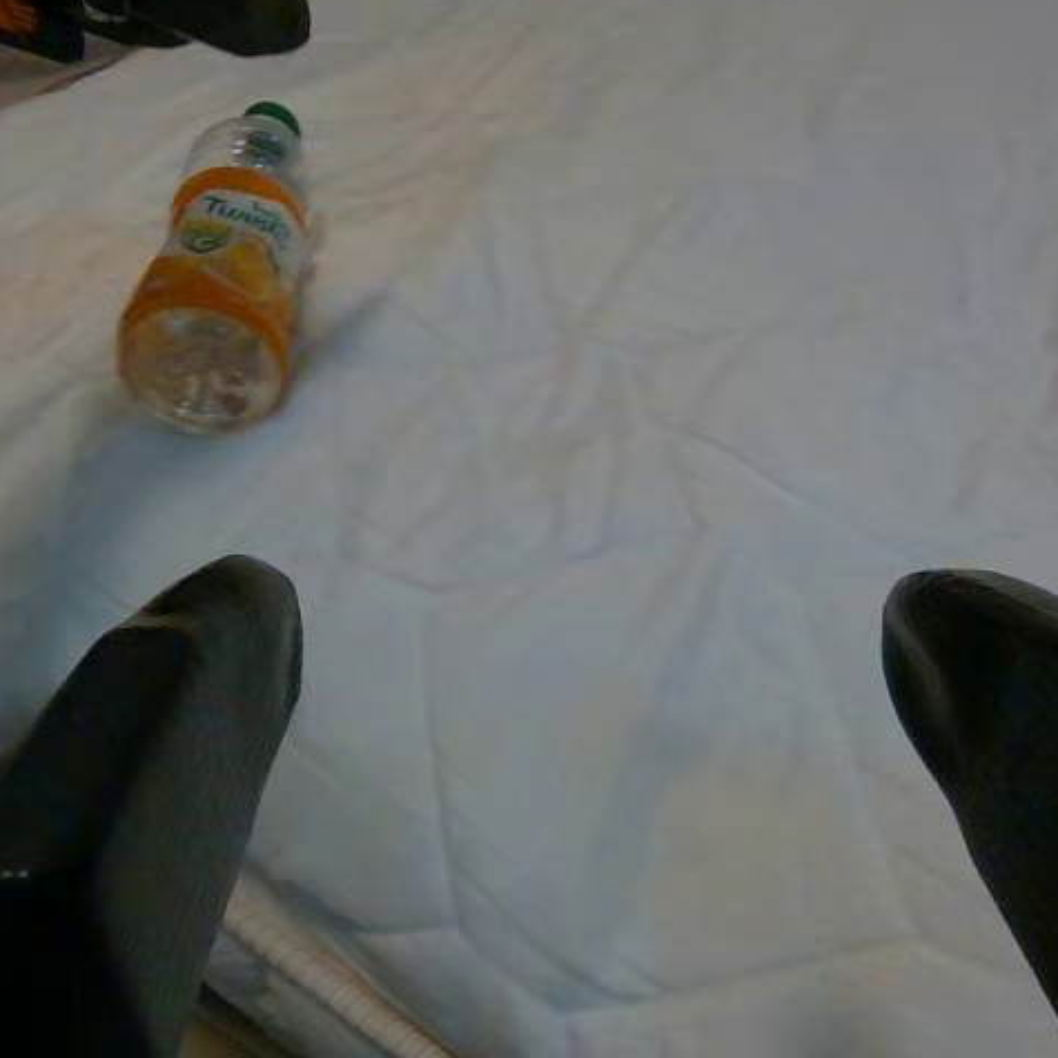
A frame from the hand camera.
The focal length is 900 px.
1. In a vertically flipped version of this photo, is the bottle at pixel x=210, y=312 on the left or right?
left
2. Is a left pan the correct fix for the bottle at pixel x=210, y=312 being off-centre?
yes
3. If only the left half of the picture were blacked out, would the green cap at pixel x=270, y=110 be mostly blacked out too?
yes
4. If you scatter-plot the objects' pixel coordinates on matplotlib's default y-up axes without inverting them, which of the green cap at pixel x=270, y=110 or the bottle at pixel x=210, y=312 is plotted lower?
the green cap
